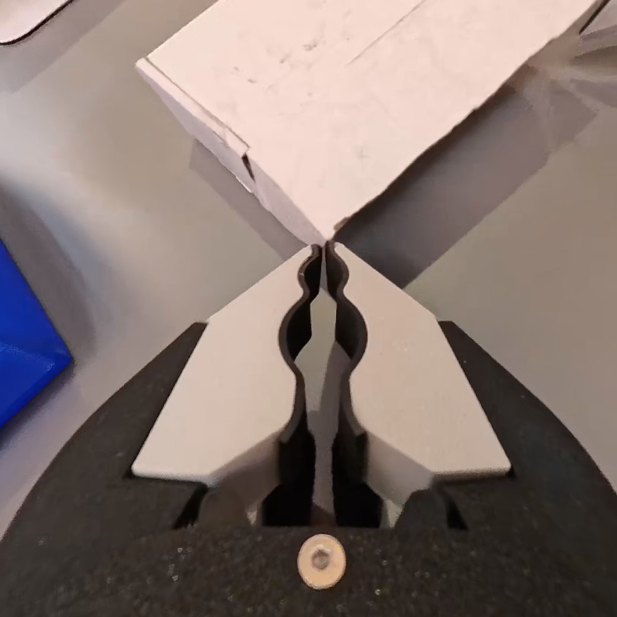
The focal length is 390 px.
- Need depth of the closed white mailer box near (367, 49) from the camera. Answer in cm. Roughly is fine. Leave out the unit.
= 15
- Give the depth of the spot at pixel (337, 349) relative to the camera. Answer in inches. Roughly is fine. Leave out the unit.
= 7
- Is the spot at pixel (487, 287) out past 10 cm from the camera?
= yes
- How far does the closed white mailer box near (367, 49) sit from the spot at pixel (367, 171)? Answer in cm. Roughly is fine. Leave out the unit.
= 6
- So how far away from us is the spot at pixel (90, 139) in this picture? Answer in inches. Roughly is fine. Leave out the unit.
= 11
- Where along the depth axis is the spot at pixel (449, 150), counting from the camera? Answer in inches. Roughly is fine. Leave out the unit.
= 8
